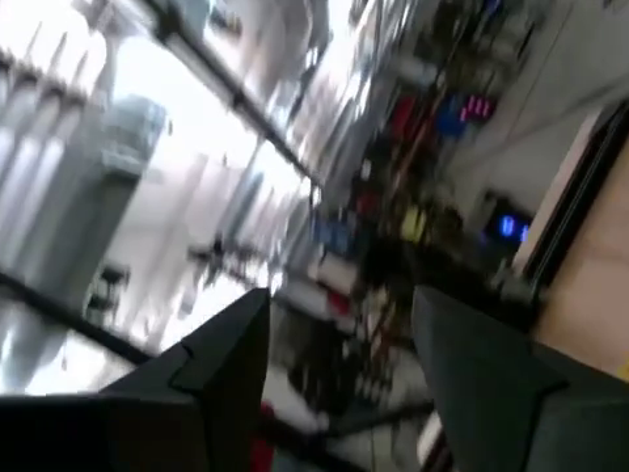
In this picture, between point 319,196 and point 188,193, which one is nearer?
point 188,193

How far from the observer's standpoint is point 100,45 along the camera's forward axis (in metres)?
2.326

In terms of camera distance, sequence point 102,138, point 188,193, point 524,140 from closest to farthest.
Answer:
point 102,138 → point 188,193 → point 524,140

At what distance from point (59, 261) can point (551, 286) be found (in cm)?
271.4

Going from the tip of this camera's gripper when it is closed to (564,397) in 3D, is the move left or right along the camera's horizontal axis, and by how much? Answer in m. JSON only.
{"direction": "right", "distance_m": 0.025}

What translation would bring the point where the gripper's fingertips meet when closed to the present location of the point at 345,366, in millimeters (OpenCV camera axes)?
(152, 667, 2137)

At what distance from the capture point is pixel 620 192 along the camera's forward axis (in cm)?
60.1

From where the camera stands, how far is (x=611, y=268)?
53.9cm

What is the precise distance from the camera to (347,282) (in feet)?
9.791

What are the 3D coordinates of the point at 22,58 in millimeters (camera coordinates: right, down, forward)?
(-1376, -838, 1955)

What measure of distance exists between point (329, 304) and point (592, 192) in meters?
2.621

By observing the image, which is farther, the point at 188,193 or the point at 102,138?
the point at 188,193

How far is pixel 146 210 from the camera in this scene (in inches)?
127.31

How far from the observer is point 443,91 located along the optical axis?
5.267 m

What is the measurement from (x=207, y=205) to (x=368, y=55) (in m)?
2.795

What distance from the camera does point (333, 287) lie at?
117.99 inches

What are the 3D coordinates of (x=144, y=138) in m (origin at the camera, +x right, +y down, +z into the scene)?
(-1.159, -0.667, 2.868)

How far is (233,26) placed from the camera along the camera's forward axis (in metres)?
3.633

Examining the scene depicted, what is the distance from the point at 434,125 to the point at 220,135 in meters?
2.888

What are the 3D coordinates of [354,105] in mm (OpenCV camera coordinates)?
(480, -1583, 5159)

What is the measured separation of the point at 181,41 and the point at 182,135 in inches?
42.35

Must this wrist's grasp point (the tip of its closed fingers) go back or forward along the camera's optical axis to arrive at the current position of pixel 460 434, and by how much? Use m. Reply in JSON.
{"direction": "back", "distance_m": 0.028}

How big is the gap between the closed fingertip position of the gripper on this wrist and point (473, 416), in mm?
41

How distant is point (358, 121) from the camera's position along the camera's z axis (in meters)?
5.229

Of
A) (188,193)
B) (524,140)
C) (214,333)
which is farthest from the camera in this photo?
(524,140)

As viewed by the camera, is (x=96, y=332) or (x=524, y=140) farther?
(x=524, y=140)

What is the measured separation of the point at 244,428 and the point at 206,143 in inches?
146.95
